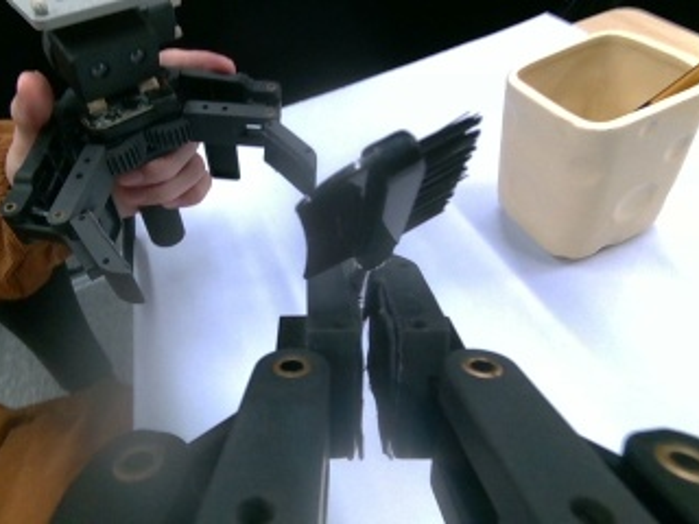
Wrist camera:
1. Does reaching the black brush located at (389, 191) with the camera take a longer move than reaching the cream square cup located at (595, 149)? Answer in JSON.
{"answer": "no"}
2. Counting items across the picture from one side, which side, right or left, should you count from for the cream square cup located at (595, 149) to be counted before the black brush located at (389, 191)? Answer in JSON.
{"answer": "right"}
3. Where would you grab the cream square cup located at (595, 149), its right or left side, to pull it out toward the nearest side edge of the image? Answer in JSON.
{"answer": "right"}
